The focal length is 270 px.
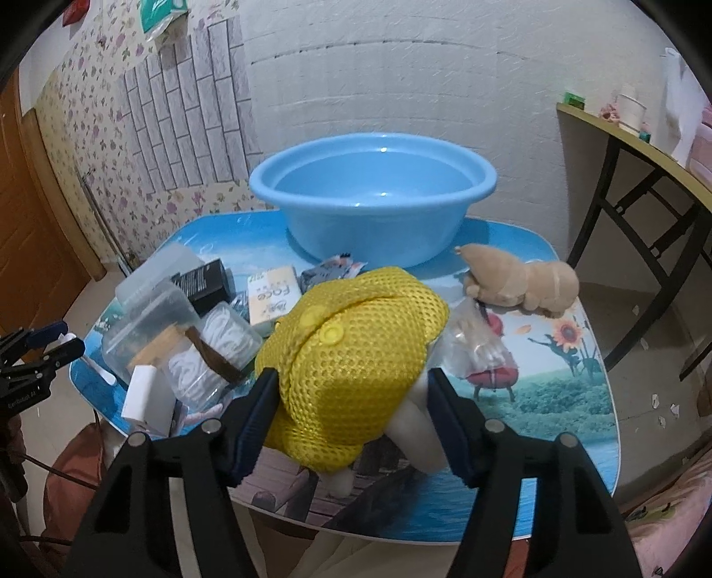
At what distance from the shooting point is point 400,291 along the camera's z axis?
4.90 inches

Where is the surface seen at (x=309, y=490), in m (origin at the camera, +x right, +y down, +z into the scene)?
(-0.026, 0.114, 0.132)

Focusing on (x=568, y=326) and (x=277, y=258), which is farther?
(x=277, y=258)

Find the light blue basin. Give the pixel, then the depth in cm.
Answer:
[370, 231], 20.6 cm

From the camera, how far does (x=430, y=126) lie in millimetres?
616

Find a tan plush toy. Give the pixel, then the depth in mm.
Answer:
[521,280], 194 mm

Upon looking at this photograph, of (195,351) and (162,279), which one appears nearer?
(195,351)

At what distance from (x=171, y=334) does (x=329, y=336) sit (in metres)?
0.172

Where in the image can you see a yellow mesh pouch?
(356, 351)

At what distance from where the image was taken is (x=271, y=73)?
0.545m

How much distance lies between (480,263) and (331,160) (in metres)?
0.251

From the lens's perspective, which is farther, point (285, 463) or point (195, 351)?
point (195, 351)

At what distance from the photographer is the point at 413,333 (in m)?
0.110

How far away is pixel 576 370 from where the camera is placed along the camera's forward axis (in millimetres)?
166

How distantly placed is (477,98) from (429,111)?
0.471ft

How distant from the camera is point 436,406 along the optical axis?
0.093 m

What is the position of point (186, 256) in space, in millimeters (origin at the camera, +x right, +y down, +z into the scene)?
(-200, -52, 282)

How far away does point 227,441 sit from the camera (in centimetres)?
6.6

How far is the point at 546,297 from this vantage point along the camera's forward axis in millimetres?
188

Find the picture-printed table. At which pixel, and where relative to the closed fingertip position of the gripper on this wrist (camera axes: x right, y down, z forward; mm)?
(556, 400), offset (152, 40, 23)

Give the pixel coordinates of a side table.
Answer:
[632,134]

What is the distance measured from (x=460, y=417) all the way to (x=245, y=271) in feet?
0.880
